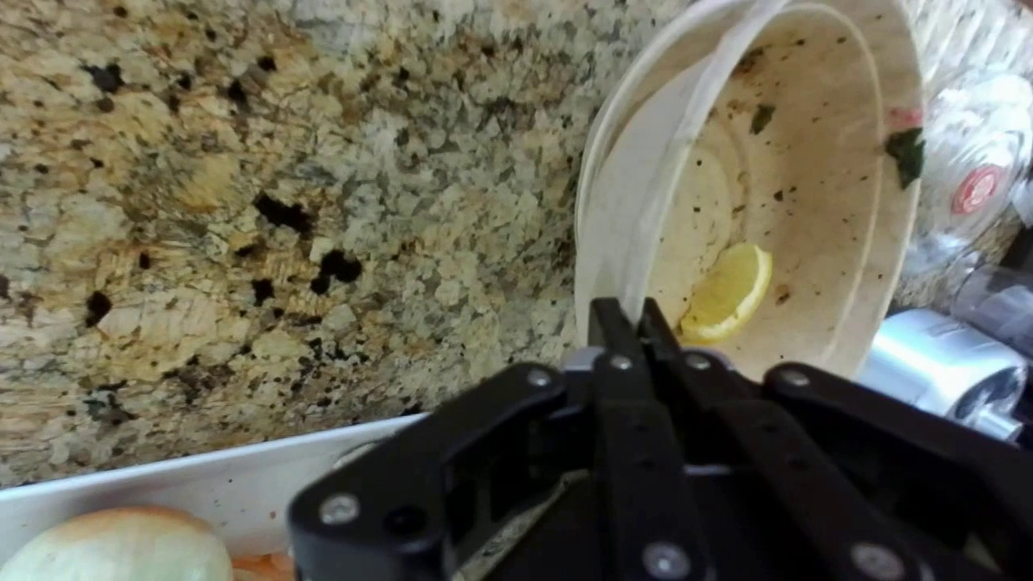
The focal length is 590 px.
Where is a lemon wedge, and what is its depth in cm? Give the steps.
Pixel: (729, 291)
Opposite edges: (703, 279), (750, 317)
Size in pixels = √((750 - 703)² + (317 - 279)²) = 60 px
Real size ≈ 2.8 cm
Depth = focal length × real size / size in pixels = 590 × 2.8 / 60 = 27.5 cm
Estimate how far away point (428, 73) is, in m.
0.290
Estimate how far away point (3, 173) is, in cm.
22.7
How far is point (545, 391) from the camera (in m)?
0.120
